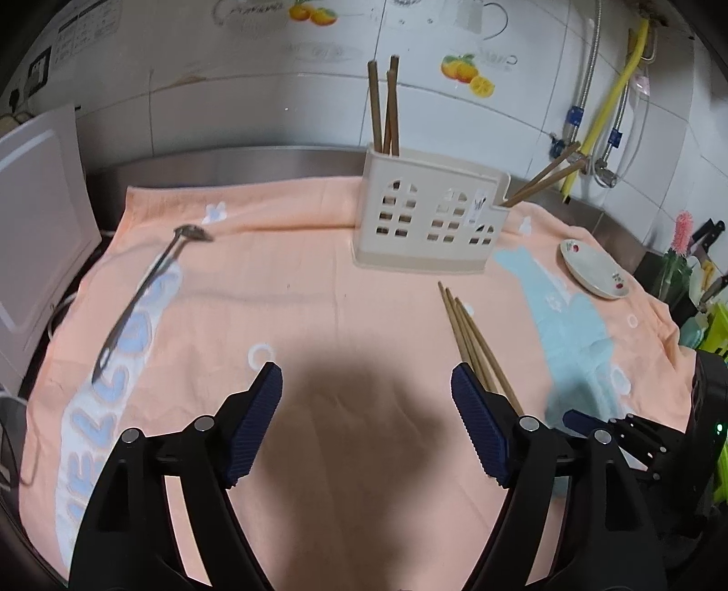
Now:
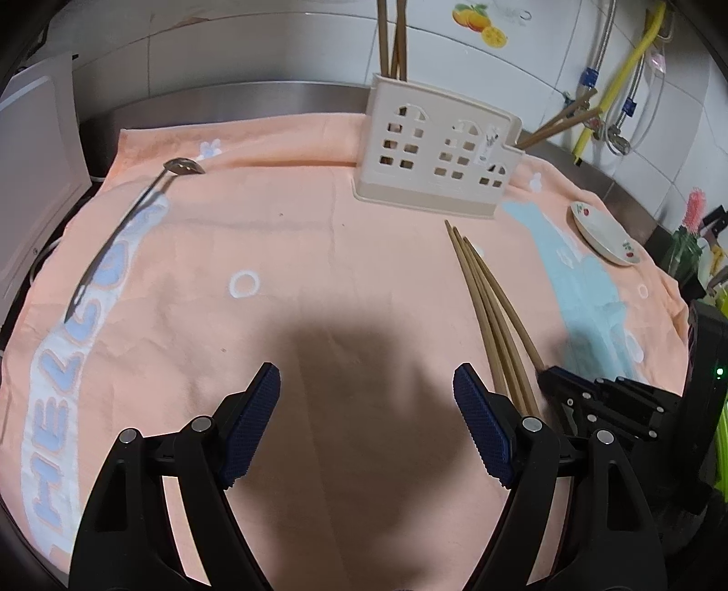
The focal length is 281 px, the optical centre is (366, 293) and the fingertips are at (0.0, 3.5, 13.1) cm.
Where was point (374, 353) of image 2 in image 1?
[376, 415]
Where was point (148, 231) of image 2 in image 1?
[167, 304]
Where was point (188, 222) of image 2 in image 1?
[204, 294]
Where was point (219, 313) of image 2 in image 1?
[241, 383]
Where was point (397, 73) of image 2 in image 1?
[390, 148]
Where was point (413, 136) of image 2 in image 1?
[407, 207]
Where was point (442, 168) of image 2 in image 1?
[434, 234]
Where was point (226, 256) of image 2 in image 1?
[242, 328]
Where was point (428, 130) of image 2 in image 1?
[420, 201]
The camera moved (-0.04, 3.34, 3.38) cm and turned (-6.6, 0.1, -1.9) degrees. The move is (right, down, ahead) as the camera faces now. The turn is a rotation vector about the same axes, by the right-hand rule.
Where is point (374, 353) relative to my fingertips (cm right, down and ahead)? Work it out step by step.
Same point in image 1: (376, 415)
Lens distortion: too large to triangulate
Depth: about 18.6 cm
Right of the camera = (x - centre x) * depth / focal length = (374 - 366) * 18.6 / 281 = 0.5 cm
Down from the camera = (y - centre y) * depth / focal length = (353 - 293) * 18.6 / 281 = 4.0 cm
Offset = (right, down, depth) - fingertips = (0.5, 4.0, 18.6) - (0.0, 3.5, 13.1) = (0.5, 0.5, 5.5) cm
Between the fingers? no
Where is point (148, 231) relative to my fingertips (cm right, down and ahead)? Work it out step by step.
Same point in image 1: (167, 304)
Lens distortion: too large to triangulate
Depth: about 19.8 cm
Right of the camera: about -20.3 cm
Down from the camera: about -5.8 cm
Offset = (right, down, depth) - fingertips = (-20.3, -5.8, 19.8) - (0.0, 3.5, 13.1) = (-20.3, -9.3, 6.7) cm
Between the fingers? no
